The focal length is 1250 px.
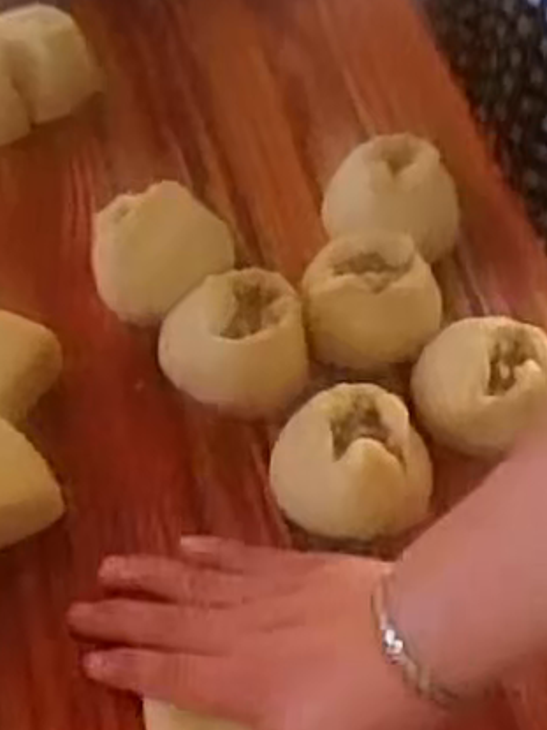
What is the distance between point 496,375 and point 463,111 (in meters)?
0.26

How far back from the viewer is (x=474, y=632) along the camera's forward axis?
0.48 metres

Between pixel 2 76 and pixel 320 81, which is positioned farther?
pixel 320 81

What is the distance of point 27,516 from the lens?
591 mm

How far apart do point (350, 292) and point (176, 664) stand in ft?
0.69

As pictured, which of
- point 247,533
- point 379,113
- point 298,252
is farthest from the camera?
point 379,113

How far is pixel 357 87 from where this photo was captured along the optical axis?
845mm

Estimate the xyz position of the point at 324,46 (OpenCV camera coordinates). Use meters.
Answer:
(0.035, -0.218, 0.857)

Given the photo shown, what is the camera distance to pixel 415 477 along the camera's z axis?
59.2cm

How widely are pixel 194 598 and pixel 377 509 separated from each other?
0.10 meters

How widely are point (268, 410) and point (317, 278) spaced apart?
0.07 meters

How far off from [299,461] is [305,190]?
0.759 feet

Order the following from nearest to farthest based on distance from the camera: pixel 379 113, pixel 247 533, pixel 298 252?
1. pixel 247 533
2. pixel 298 252
3. pixel 379 113

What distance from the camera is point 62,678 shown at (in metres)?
0.58

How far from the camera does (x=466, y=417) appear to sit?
2.043 ft

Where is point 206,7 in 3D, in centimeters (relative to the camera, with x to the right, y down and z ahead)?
(-4.5, -24.2, 85.0)

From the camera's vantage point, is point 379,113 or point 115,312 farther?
point 379,113

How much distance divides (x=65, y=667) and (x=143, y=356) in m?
0.17

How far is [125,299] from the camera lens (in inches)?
25.93

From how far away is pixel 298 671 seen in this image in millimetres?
533

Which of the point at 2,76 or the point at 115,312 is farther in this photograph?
the point at 2,76

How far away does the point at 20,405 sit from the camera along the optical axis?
0.62 m

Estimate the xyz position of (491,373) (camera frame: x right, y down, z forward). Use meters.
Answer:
(0.109, 0.004, 0.619)
